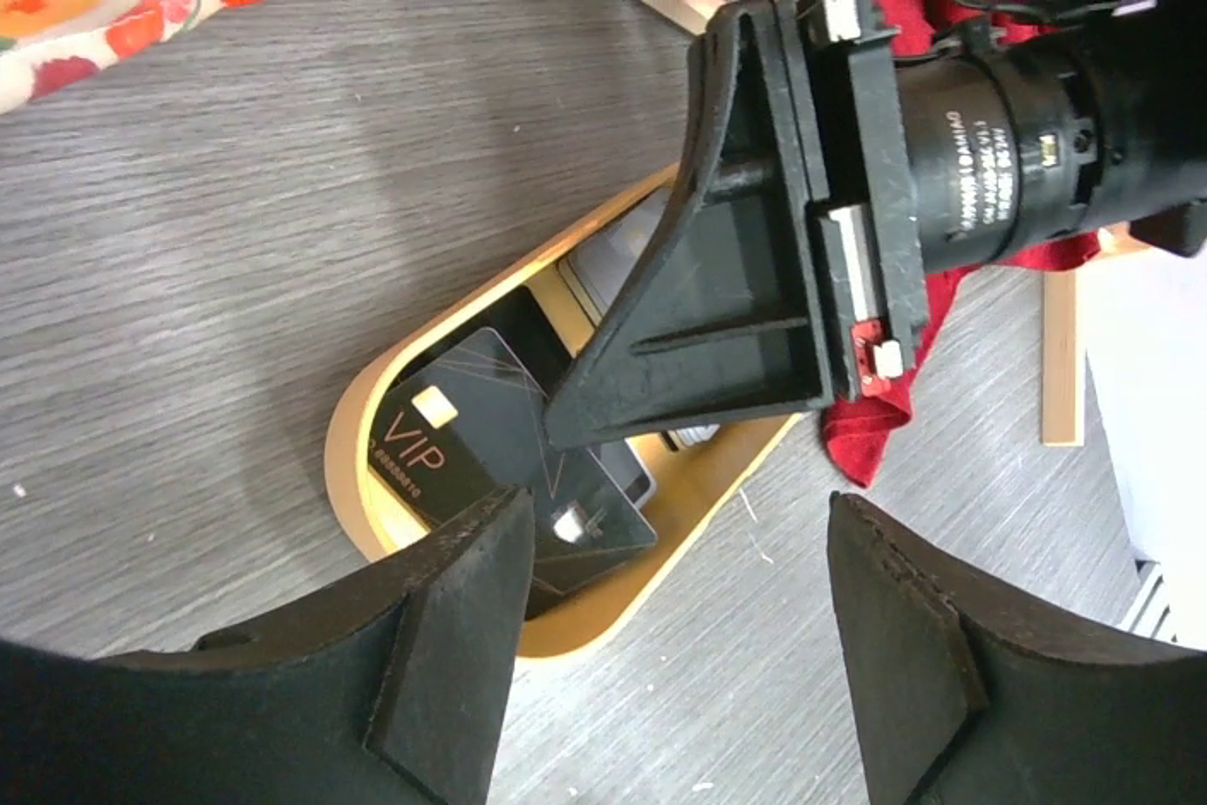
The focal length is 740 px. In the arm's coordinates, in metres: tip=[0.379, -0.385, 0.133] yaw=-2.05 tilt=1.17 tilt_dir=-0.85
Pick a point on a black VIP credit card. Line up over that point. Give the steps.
Black VIP credit card: at (457, 443)
Where the gripper would land: (449, 514)
Gap right in the image ≈ -0.010 m
Gap up in the image ≈ 0.019 m
Image right, in the arm's axes = (cos(yaw), sin(yaw)) = (cos(-2.05), sin(-2.05)) = (-0.461, -0.887)
Image up, in the arm's axes = (-sin(yaw), cos(yaw)) = (0.887, -0.461)
Move = gap right × image right + gap up × image up = -0.010 × (-0.461, -0.887) + 0.019 × (0.887, -0.461) = (0.021, 0.000) m
Target = tip + move = (0.379, -0.385) + (0.021, 0.000) = (0.400, -0.385) m
Distance to move = √(0.021² + 0.000²) = 0.021 m
Lined up before the move (within 0.02 m)? 0.021 ≥ 0.02, so no
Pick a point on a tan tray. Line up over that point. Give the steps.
Tan tray: at (698, 474)
Where the gripper would land: (449, 514)
Gap right in the image ≈ 0.080 m
Gap up in the image ≈ 0.015 m
Image right, in the arm's axes = (cos(yaw), sin(yaw)) = (cos(-2.05), sin(-2.05)) = (-0.461, -0.887)
Image up, in the arm's axes = (-sin(yaw), cos(yaw)) = (0.887, -0.461)
Move = gap right × image right + gap up × image up = 0.080 × (-0.461, -0.887) + 0.015 × (0.887, -0.461) = (-0.024, -0.078) m
Target = tip + move = (0.379, -0.385) + (-0.024, -0.078) = (0.355, -0.463) m
Distance to move = √((-0.024)² + (-0.078)²) = 0.082 m
Lined up before the move (within 0.02 m)? 0.082 ≥ 0.02, so no
